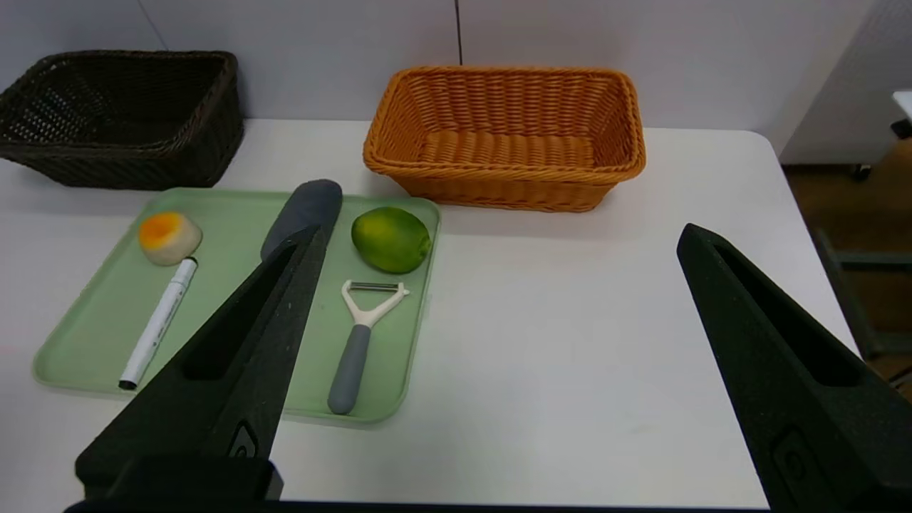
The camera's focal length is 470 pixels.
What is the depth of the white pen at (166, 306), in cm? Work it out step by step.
Physical size ≈ 14.7 cm
Opposite edges: (124, 389), (192, 258)
Size in pixels = √((192 - 124)² + (389 - 258)²) = 148 px
Depth = focal length · physical size / size in pixels = 470 · 14.7 / 148 = 46.7 cm
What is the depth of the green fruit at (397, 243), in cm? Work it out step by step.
Physical size ≈ 7.9 cm
Opposite edges: (357, 217), (423, 260)
Size in pixels = √((423 - 357)² + (260 - 217)²) = 79 px
Depth = focal length · physical size / size in pixels = 470 · 7.9 / 79 = 47.0 cm
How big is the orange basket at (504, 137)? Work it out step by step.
Physical size ≈ 28.8 cm
Opposite edges: (367, 137), (643, 140)
Size in pixels = √((643 - 367)² + (140 - 137)²) = 276 px
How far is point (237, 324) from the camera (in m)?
0.091
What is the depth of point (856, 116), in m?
1.655
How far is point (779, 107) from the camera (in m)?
0.590
